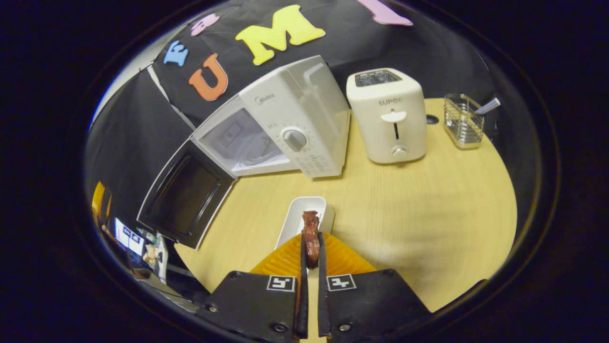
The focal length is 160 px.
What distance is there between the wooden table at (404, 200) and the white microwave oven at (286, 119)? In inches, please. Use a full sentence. The straight-line distance between the wooden table at (404, 200) and the white microwave oven at (286, 119) is 9.4 inches.
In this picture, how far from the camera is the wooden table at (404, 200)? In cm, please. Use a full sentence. The z-distance from the camera to the wooden table at (404, 200) is 21.3 centimetres.
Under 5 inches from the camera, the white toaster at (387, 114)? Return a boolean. false
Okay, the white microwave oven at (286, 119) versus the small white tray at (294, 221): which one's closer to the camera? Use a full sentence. Of the white microwave oven at (286, 119) and the small white tray at (294, 221), the camera is closer to the white microwave oven.
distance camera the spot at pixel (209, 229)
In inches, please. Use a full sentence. Looking through the camera, the spot at pixel (209, 229) is about 16.9 inches away.
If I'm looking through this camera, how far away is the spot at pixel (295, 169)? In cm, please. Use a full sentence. From the viewpoint of this photo, the spot at pixel (295, 169) is 39.8 centimetres away.
